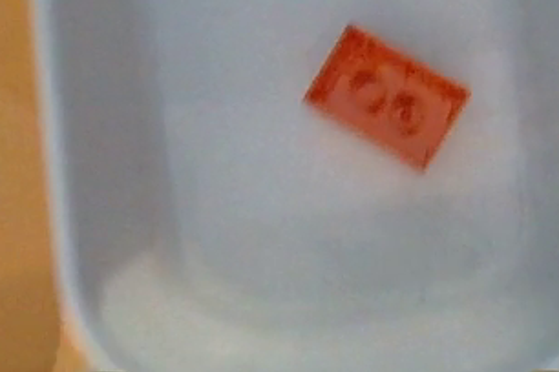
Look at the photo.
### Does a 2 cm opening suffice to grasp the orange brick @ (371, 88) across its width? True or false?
False.

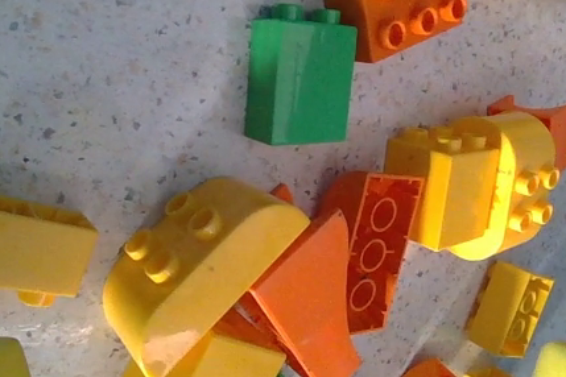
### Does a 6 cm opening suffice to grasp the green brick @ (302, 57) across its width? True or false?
True.

